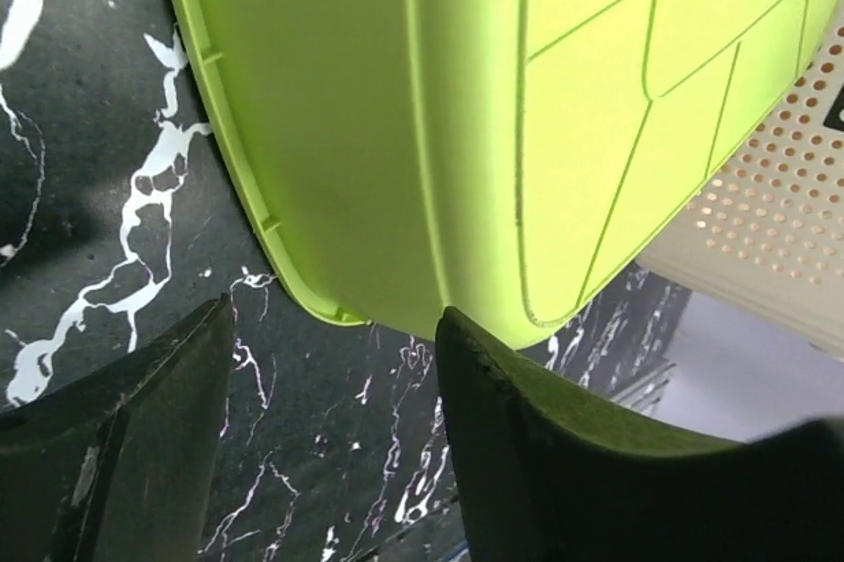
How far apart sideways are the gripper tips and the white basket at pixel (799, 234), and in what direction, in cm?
Right: 28.8cm
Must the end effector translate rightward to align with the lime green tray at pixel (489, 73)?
Yes
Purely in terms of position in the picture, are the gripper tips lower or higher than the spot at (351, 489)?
Higher
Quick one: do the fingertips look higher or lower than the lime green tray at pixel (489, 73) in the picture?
Lower
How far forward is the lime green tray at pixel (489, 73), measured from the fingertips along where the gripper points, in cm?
2.4cm
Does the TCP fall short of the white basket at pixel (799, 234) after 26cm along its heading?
No
